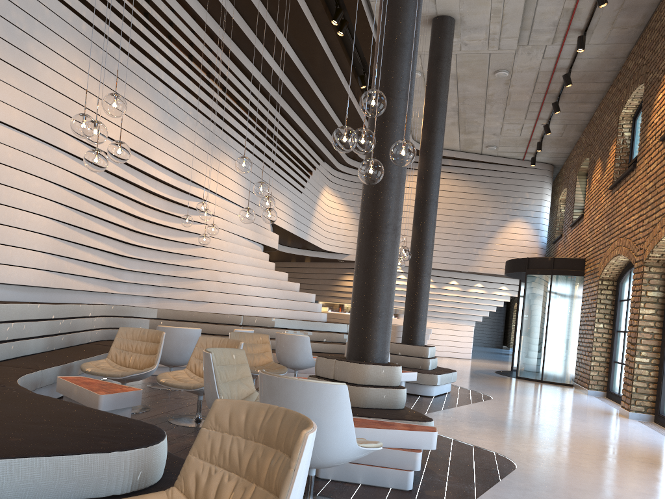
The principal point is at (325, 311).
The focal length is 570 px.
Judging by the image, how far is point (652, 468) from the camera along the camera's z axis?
5.04 meters

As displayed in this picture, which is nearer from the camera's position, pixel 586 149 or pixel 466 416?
pixel 466 416

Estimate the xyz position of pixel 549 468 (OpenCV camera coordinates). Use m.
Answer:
(1.82, 1.28, 4.67)

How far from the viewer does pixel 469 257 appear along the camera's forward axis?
1709cm

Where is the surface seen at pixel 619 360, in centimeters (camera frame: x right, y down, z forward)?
(530, 88, 1035)

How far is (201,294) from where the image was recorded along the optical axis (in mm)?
9464

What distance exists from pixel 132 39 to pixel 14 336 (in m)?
3.86

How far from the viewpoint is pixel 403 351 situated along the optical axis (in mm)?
9067

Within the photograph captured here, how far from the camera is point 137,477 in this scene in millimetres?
2087

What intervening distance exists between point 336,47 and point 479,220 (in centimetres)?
818

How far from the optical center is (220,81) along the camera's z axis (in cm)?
936

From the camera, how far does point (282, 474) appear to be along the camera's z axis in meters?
1.78

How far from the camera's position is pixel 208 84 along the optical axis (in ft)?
29.6

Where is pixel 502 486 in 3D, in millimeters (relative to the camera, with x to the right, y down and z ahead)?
(1233, 1226, 4001)

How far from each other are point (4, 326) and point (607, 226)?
9886 mm

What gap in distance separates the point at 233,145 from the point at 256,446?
28.6 feet

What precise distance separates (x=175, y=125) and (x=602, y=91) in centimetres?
884

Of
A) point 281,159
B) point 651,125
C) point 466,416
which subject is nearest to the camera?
point 466,416

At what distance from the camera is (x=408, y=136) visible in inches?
196

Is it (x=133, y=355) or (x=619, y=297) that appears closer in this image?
(x=133, y=355)

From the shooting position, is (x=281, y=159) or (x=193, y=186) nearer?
(x=193, y=186)

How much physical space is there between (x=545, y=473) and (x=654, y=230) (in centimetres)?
490

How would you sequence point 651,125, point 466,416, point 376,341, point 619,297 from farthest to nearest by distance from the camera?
point 619,297 > point 651,125 > point 466,416 > point 376,341
